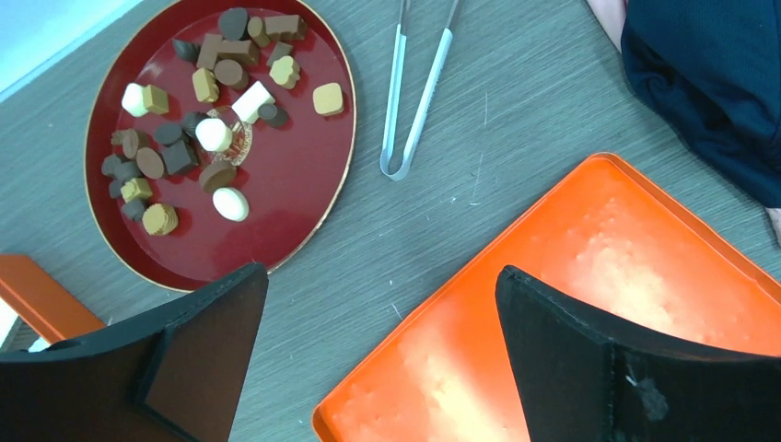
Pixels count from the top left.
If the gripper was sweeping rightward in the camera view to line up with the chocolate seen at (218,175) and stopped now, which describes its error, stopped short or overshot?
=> overshot
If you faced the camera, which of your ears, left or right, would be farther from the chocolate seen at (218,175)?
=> left
